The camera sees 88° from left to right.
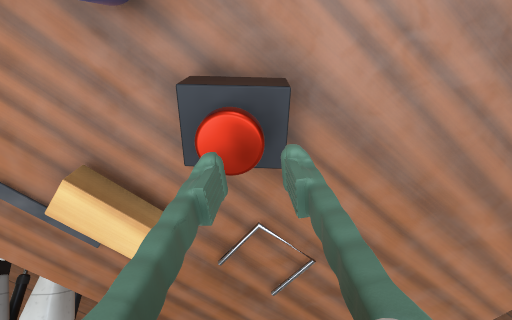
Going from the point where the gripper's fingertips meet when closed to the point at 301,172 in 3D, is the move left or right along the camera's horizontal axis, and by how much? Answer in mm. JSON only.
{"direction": "right", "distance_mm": 26}

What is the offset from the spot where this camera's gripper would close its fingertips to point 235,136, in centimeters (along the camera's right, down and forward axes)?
(-1.4, -2.6, 2.7)

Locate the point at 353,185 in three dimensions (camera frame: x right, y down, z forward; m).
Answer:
(0.120, 0.031, 0.324)

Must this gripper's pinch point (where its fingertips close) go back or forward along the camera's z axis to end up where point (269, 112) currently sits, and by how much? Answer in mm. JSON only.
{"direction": "forward", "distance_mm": 58}

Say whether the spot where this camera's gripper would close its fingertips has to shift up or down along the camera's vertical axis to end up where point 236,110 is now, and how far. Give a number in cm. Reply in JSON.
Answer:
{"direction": "up", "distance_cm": 4.5}

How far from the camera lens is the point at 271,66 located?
26.5 cm

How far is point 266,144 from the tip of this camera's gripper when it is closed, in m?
0.076

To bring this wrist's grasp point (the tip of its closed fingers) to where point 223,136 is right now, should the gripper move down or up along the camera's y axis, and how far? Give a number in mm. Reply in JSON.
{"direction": "up", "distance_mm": 26}

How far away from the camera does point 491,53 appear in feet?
0.842

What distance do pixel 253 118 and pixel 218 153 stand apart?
0.039 metres

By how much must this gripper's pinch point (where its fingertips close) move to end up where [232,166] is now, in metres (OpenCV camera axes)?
(-0.018, -0.002, 0.038)

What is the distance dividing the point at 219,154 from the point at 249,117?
0.038 meters

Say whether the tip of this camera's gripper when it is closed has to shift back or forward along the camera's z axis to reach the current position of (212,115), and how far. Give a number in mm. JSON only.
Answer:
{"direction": "forward", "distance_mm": 22}

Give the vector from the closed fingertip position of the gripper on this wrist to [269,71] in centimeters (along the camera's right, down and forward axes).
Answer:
(1.5, -9.7, 9.1)

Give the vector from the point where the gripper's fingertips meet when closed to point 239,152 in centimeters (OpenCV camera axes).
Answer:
(-1.2, -1.4, 3.3)

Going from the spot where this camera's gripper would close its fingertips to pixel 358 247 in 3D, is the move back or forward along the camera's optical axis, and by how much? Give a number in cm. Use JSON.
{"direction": "back", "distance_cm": 8.4}

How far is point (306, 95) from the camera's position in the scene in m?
0.277

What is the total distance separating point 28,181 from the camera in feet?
1.083

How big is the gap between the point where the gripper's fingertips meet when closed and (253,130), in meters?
0.039

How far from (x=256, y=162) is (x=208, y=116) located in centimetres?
5.2
